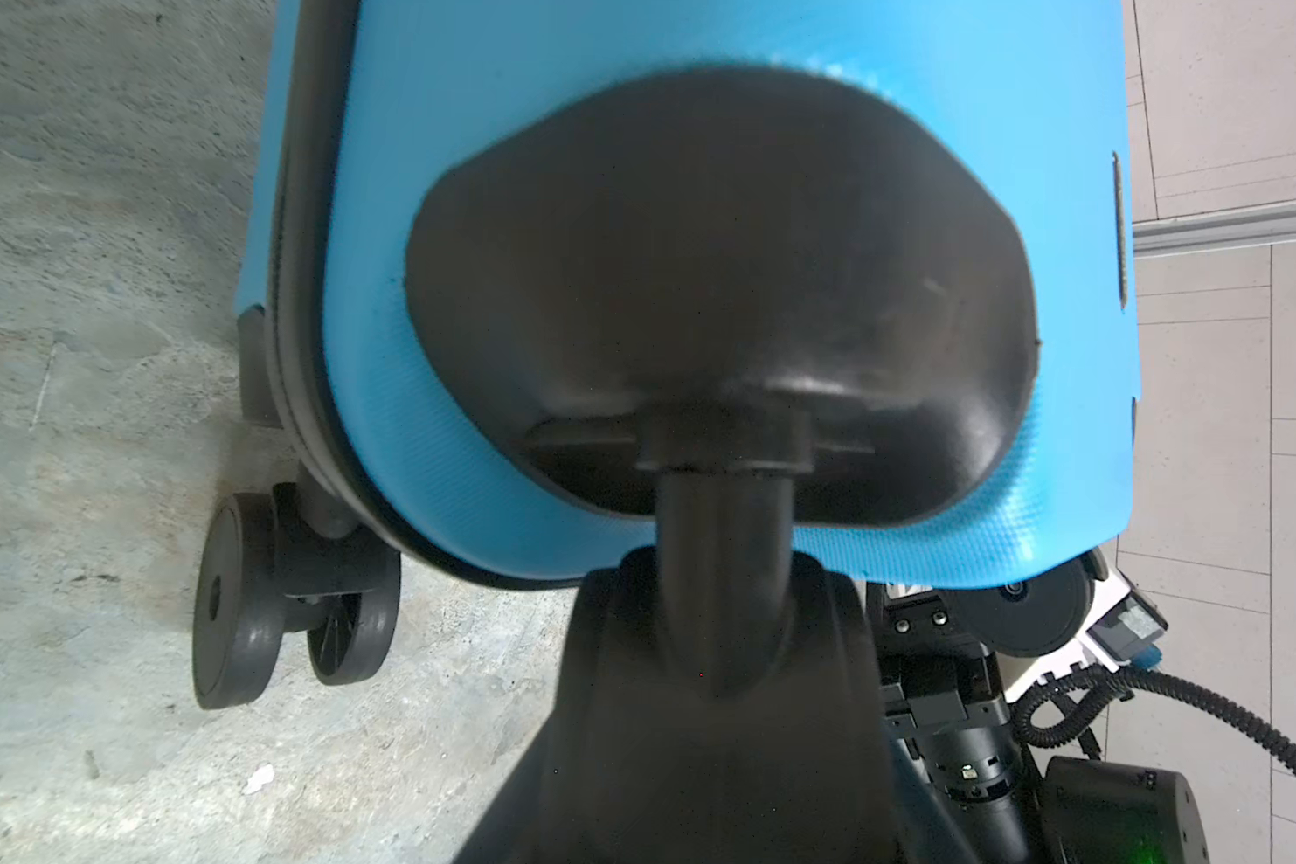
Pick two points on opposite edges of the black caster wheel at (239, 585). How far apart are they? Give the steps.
Actual size ≈ 5.6 cm
Edges: (239, 494), (239, 703)
Size in pixels = 703 − 494 = 209 px
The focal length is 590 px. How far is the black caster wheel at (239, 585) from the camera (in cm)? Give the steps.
Depth = focal length × actual size ÷ size in pixels = 590 × 5.6 ÷ 209 = 15.8 cm
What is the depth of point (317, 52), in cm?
7.8
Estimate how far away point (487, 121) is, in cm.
6.3
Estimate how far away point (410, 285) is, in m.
0.07
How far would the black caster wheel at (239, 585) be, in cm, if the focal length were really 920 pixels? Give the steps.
Depth = focal length × actual size ÷ size in pixels = 920 × 5.6 ÷ 209 = 24.7 cm
